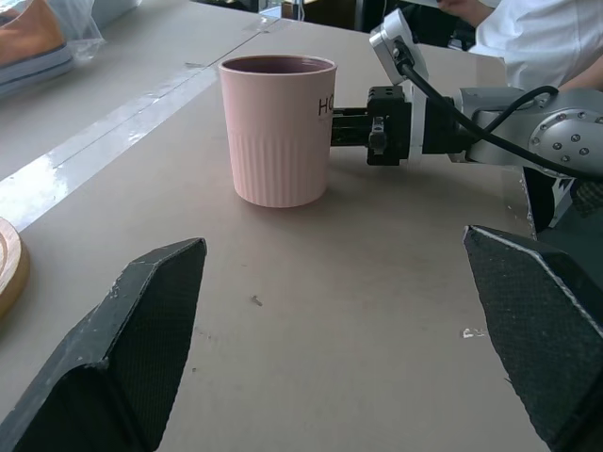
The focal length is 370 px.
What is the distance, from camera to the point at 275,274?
0.743ft

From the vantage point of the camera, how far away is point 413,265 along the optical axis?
0.782 feet

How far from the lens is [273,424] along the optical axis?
162mm

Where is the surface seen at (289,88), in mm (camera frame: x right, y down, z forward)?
(-7, -82, 219)

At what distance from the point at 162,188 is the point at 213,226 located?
0.204 feet

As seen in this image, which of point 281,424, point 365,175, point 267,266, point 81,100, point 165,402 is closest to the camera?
point 165,402

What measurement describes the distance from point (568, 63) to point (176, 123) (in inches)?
36.85

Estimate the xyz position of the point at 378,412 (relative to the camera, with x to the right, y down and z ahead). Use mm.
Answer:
(35, 84, 168)

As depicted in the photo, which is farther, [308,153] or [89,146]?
[89,146]

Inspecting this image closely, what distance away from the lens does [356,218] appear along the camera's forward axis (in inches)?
10.49

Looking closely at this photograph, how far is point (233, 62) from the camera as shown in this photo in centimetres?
25.2

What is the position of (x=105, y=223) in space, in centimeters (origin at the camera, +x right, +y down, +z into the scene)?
(-13.3, -0.3, 25.1)

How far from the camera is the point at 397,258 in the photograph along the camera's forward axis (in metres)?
0.24

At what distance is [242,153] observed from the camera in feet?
0.83

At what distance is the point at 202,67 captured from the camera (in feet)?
1.56

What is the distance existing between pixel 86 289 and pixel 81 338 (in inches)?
6.79

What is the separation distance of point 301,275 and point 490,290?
14.6cm

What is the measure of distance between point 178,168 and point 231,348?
0.17 metres

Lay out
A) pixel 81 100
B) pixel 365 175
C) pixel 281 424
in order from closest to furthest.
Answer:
pixel 281 424 < pixel 365 175 < pixel 81 100

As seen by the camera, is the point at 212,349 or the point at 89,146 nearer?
the point at 212,349

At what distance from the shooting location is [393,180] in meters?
0.31

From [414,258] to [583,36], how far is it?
3.041 feet

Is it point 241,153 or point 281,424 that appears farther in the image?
point 241,153
